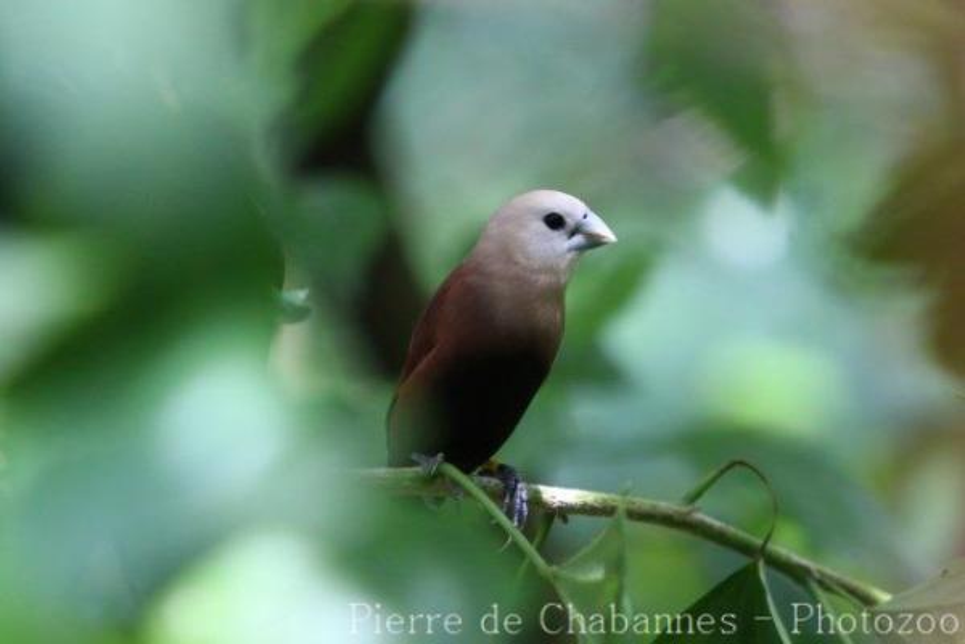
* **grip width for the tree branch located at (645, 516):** 4 mm
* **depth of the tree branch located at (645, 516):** 479 mm
